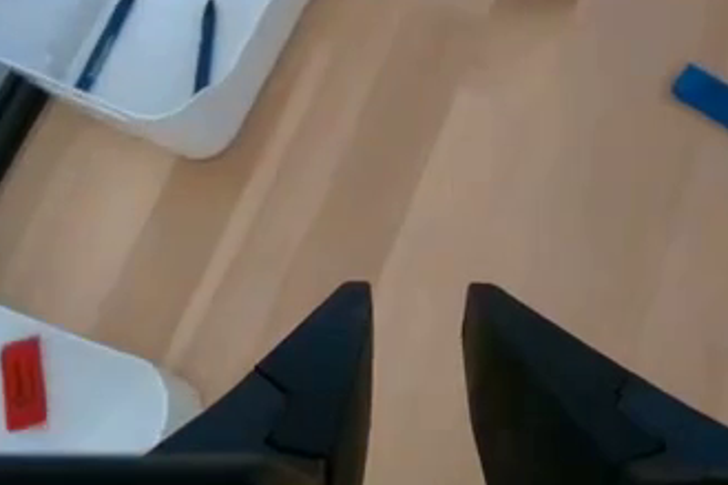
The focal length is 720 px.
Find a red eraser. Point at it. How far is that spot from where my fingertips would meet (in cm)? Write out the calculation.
Where the fingertips would meet: pixel (420, 322), depth ≈ 11.0 cm
Red eraser: pixel (25, 390), depth ≈ 39.3 cm
Forward = object depth - fingertip depth = 39.3 - 11.0 = 28.3 cm
Right of the fingertips ≈ -19.1 cm
Down from the fingertips ≈ 8.8 cm
Total distance = √(forward² + right² + down²) = √(28.3² + (-19.1)² + 8.8²) = 35.3 cm
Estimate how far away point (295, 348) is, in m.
0.082
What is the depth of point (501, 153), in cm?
41.4
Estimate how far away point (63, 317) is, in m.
0.413
